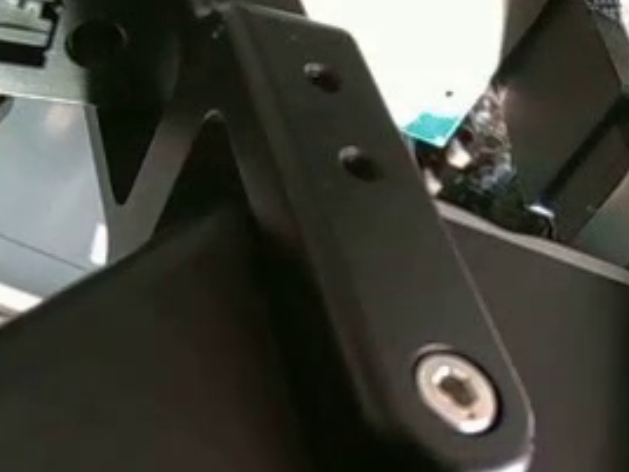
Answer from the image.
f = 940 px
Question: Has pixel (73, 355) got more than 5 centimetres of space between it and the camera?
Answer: Yes.

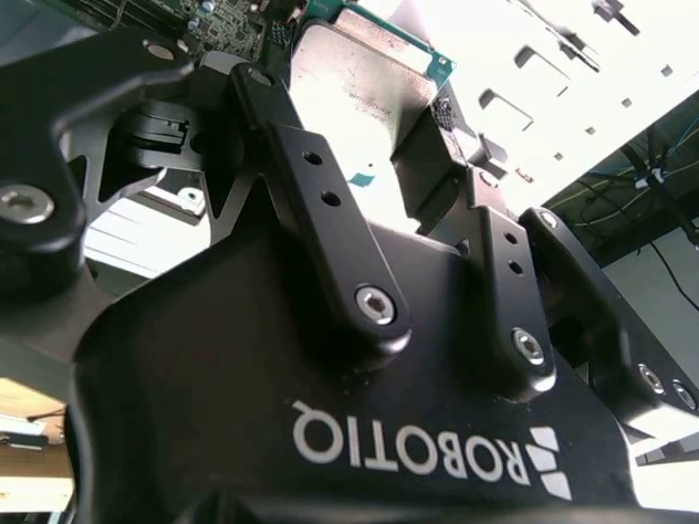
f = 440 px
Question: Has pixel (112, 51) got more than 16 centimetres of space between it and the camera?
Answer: No.

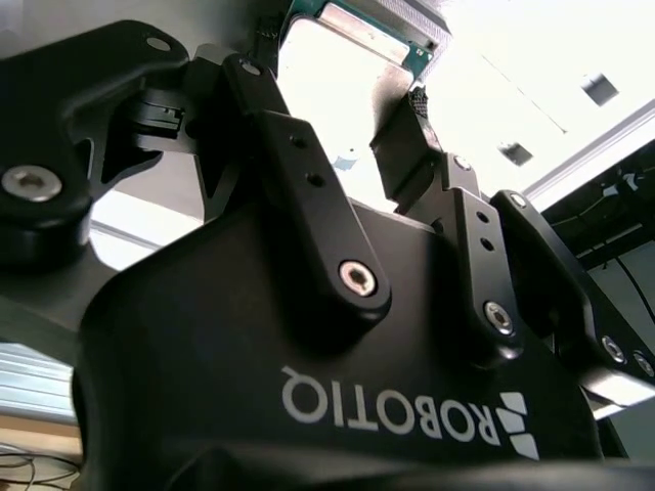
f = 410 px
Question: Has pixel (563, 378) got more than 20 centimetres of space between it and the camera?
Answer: No.

